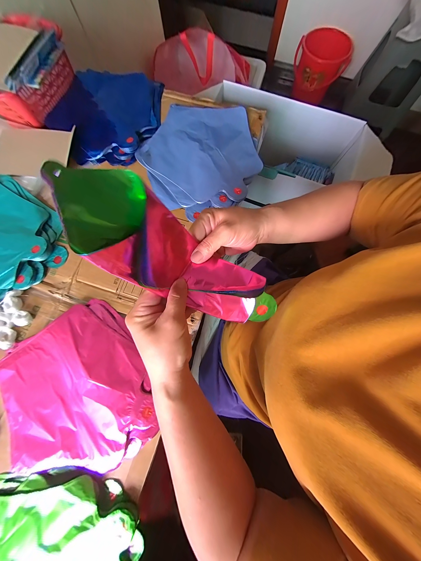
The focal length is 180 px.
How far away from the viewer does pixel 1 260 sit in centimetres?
32.4

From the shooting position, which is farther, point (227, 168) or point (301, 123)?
point (301, 123)

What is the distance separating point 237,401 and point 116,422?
0.915 ft

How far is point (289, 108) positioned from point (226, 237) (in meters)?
0.612

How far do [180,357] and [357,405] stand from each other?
15.5 centimetres

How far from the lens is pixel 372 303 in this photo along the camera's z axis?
161mm

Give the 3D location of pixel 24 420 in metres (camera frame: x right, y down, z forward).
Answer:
(-0.289, 0.218, 0.276)

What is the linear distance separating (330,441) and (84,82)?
792mm

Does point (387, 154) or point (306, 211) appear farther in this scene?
point (387, 154)

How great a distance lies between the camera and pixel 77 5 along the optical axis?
702 millimetres

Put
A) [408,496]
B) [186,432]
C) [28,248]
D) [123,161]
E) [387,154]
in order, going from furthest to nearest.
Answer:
[387,154] → [123,161] → [28,248] → [186,432] → [408,496]

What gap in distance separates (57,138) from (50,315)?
1.246 feet

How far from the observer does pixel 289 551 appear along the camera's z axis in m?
0.147

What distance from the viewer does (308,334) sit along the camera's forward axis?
0.619 feet

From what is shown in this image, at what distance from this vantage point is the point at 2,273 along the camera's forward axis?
0.318 m

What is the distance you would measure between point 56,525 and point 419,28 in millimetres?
2333

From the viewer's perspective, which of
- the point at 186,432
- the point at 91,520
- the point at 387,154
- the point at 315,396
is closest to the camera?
the point at 315,396

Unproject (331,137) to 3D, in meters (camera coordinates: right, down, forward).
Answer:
(0.400, -0.473, 0.585)

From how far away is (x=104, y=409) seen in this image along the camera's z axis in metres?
0.268

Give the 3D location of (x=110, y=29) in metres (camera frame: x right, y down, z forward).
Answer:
(-0.440, -1.105, 0.780)

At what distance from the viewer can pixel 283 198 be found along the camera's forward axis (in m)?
0.527

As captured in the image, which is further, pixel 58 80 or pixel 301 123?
pixel 301 123

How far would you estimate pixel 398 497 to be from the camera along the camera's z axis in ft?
0.351
